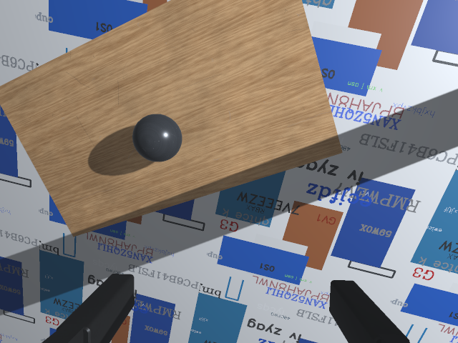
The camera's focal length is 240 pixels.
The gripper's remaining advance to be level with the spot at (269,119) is 21.2 centimeters.
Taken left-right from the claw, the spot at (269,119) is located 4.6 centimeters to the right.
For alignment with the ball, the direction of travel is left.
